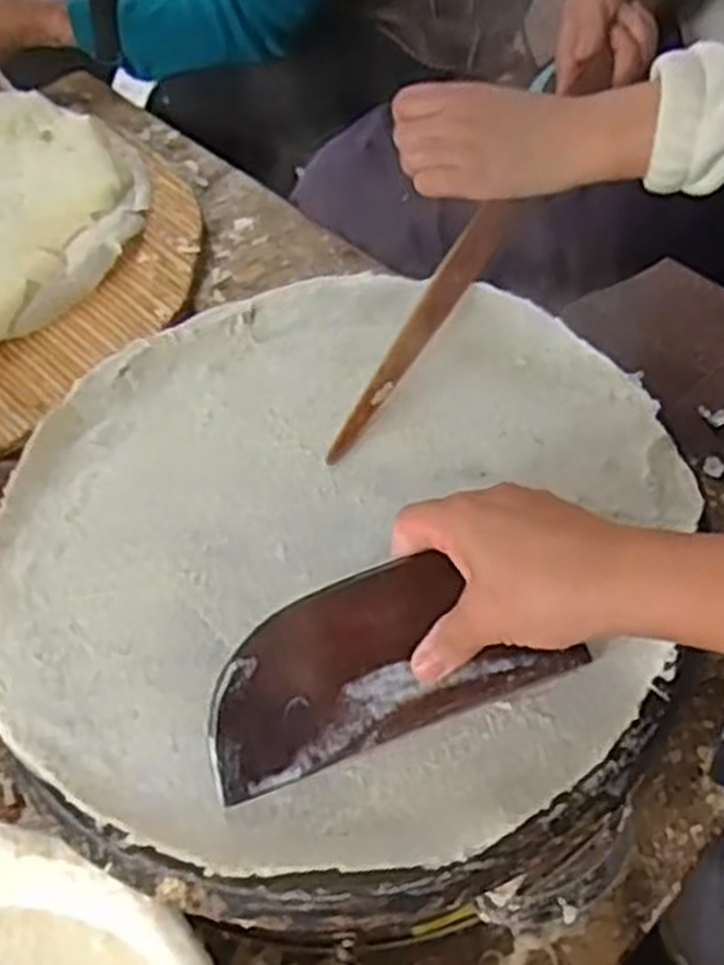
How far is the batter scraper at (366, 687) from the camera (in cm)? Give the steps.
Endpoints: (220, 793), (587, 647)
Actual span ~ 17.8 cm
Span in the image = sqrt((587 - 220)**2 + (793 - 647)**2) = 395 px
Focal length ~ 970 px
Depth = focal length * actual span / span in the image = 970 * 17.8 / 395 = 43.7 cm
